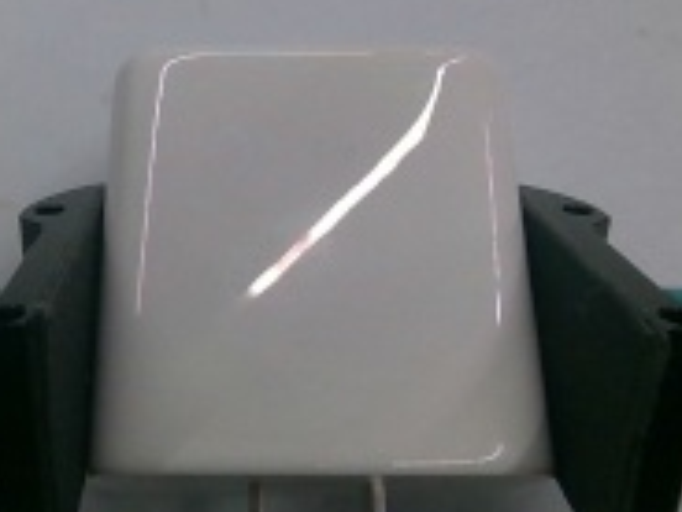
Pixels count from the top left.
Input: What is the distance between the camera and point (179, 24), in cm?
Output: 13.3 cm.
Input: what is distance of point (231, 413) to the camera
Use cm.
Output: 7.4 cm.
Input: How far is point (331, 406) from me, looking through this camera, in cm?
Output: 7.5 cm.
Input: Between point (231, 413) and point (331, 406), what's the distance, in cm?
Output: 0.9 cm.
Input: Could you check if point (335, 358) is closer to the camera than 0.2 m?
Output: Yes.
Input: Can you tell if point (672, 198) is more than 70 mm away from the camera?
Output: Yes.
